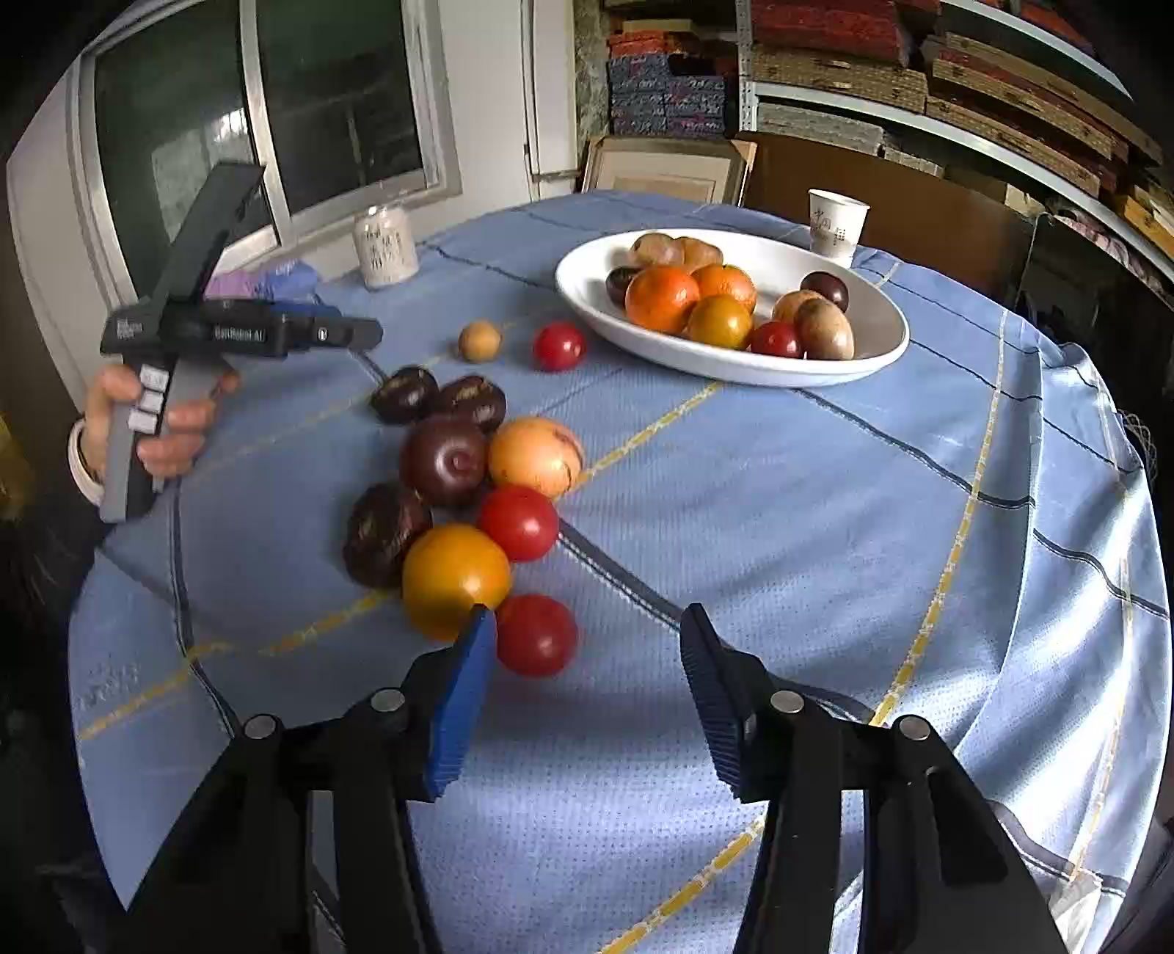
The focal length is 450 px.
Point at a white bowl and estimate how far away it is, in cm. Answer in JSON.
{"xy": [776, 266], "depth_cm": 34.8}
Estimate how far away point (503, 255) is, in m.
0.447
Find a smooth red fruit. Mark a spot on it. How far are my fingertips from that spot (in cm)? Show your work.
Where the fingertips would meet: pixel (594, 625), depth ≈ 12.9 cm
Smooth red fruit: pixel (519, 518), depth ≈ 16.1 cm
Ahead = object depth − fingertip depth = 16.1 − 12.9 = 3.2 cm
Right of the fingertips ≈ -2.6 cm
Down from the fingertips ≈ -3.0 cm
Distance = √(ahead² + right² + down²) = √(3.2² + (-2.6)² + (-3.0)²) = 5.1 cm
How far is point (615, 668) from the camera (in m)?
0.143
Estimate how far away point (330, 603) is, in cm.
15.7
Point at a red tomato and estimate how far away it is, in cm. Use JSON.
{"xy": [536, 627], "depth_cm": 13.1}
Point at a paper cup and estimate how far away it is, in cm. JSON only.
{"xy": [837, 216], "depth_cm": 37.1}
